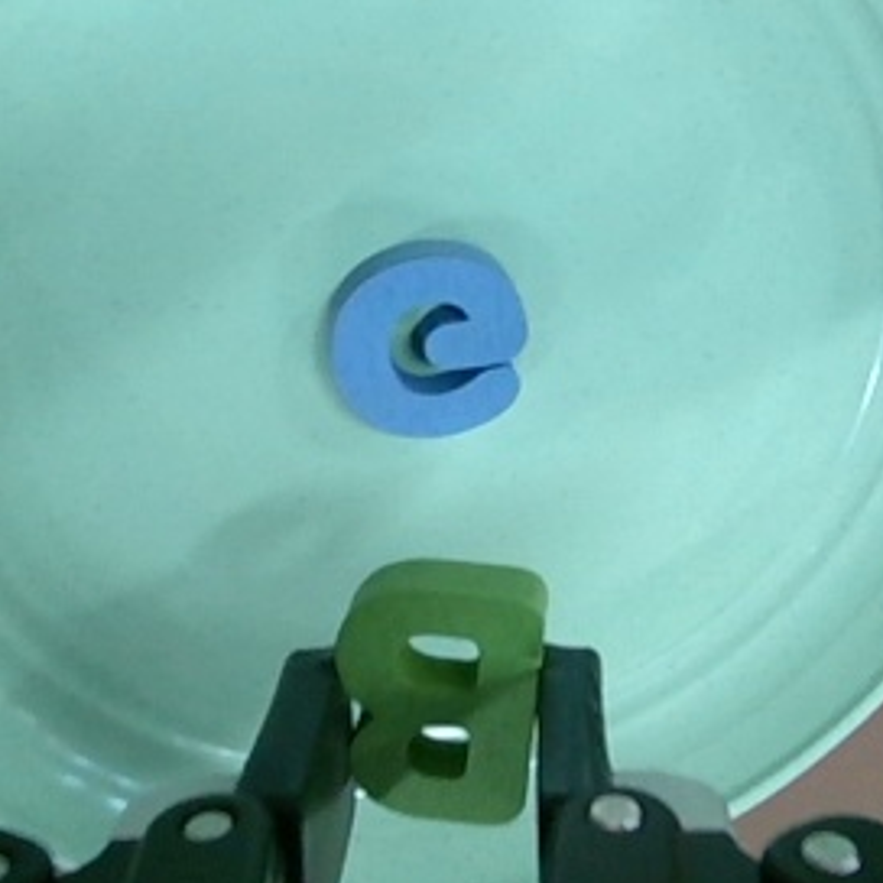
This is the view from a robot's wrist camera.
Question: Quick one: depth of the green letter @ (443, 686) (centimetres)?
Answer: Around 14.6 cm.

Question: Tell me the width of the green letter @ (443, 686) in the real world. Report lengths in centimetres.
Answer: Around 2.3 cm.

